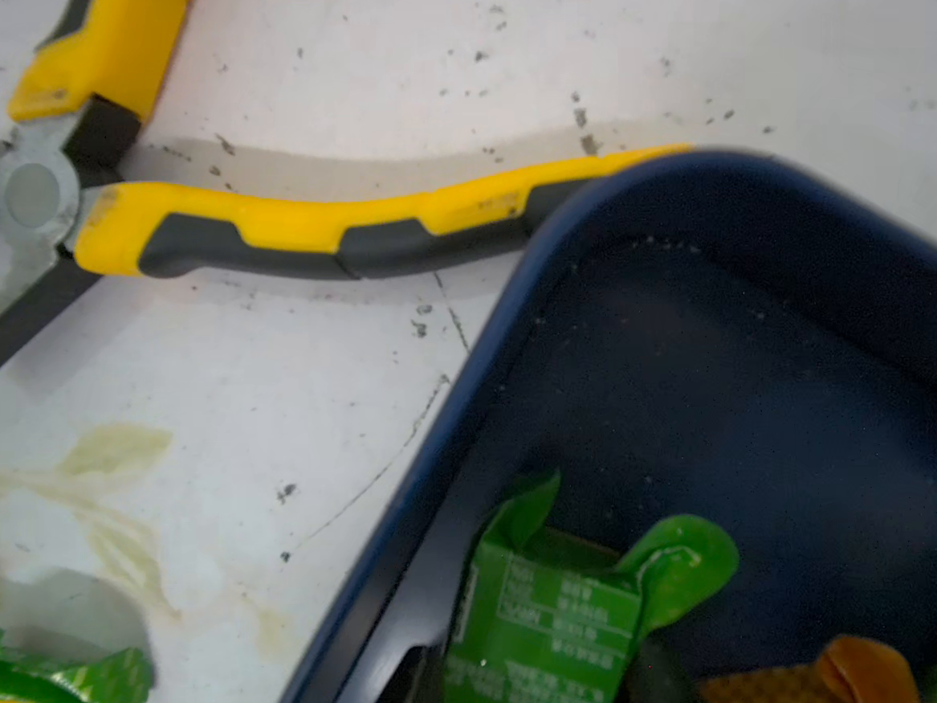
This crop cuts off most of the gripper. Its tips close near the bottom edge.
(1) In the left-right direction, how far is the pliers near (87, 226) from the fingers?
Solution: 8.8 centimeters left.
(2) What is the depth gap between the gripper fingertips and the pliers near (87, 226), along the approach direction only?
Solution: 4.2 centimeters.
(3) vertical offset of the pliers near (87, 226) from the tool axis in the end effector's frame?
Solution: 6.4 centimeters up.
